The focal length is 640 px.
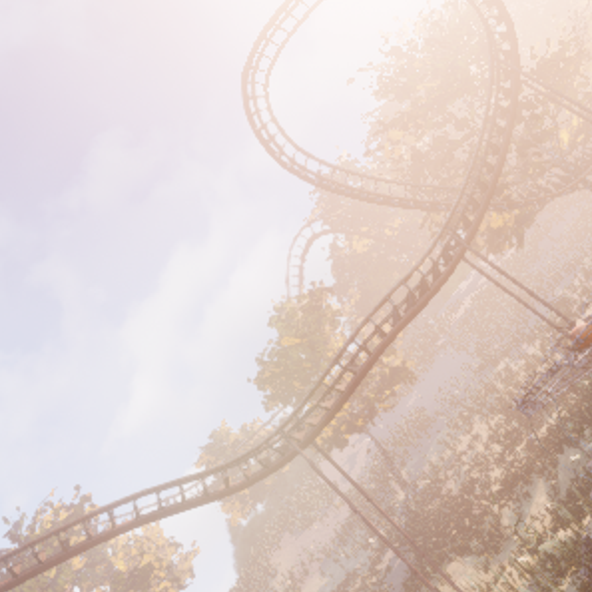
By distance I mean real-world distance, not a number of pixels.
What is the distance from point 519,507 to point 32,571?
818 inches

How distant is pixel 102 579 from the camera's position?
65942mm

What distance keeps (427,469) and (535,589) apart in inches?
1087

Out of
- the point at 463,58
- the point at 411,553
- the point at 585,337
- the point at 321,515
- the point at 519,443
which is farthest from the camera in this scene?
the point at 321,515

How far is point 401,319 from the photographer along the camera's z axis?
26319 millimetres

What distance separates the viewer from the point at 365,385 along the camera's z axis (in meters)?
45.4

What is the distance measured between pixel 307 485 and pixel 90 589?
79.5 feet

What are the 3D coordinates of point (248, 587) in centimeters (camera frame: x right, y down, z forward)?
(-468, 2622, 6708)

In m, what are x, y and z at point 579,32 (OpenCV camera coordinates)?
(16.97, -15.85, 36.32)

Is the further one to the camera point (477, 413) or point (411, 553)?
point (477, 413)

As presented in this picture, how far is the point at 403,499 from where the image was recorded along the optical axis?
47.7 metres

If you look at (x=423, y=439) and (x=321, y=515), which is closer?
(x=423, y=439)

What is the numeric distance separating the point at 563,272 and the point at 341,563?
3031cm

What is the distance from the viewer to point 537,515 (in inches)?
1200

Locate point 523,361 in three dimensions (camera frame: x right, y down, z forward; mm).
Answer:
(16470, 4160, 49109)

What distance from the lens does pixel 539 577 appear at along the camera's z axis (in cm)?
2476

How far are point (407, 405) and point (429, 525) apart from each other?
29.4 m

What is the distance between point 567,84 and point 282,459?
25508mm

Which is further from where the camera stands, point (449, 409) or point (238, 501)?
point (238, 501)

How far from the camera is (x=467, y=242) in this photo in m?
27.3

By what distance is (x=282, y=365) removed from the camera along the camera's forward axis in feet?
152

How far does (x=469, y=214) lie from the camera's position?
118 ft

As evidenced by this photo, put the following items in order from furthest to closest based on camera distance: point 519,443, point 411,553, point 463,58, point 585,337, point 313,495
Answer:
point 313,495 → point 411,553 → point 519,443 → point 463,58 → point 585,337
